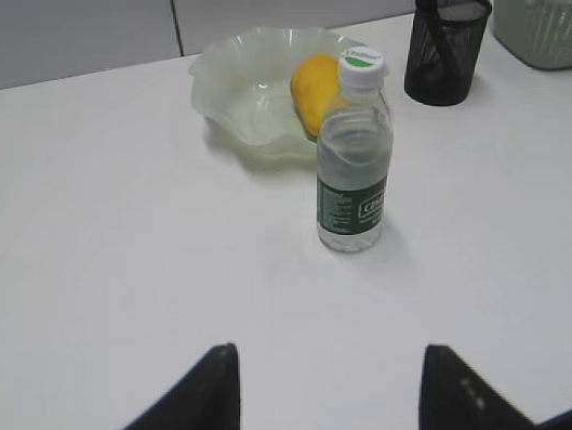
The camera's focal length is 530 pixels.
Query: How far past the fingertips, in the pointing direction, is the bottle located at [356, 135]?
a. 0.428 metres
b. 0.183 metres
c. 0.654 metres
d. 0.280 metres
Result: d
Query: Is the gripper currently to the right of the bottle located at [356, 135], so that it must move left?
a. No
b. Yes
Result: a
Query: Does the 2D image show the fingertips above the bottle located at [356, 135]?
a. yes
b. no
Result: b
